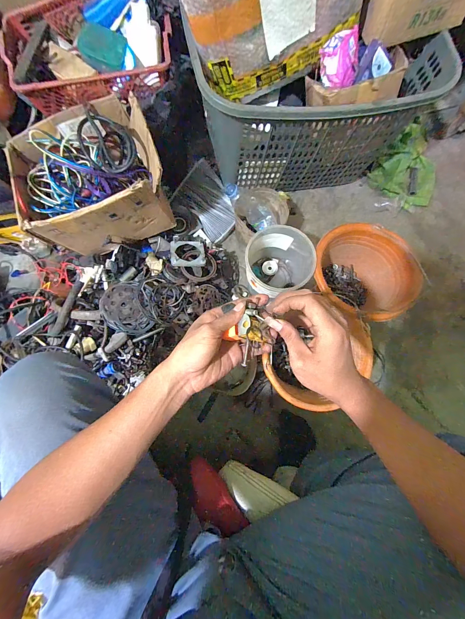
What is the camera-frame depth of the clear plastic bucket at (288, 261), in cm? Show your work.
Opposite edges: (273, 225), (273, 298)
True size across the view ≈ 19.9 cm
Size in pixels = 298 - 225 = 73 px
Focal length ≈ 260 px
Distance from the camera = focal length · true size / size in pixels = 260 · 19.9 / 73 = 70.9 cm
